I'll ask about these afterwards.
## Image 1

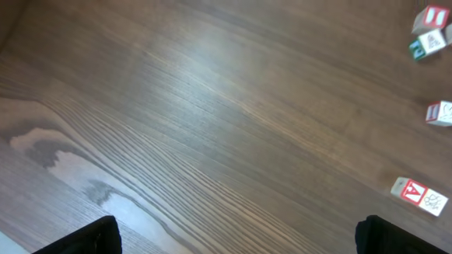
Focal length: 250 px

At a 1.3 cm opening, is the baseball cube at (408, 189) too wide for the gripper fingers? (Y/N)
Y
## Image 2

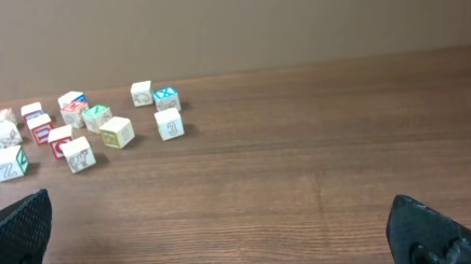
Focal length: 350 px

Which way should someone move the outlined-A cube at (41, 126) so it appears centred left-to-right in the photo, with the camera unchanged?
right
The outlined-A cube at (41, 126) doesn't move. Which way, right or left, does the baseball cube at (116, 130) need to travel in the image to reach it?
left
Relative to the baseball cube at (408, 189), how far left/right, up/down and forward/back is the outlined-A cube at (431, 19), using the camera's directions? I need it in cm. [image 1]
4.2 cm to the right, then 25.3 cm up, then 1.1 cm forward
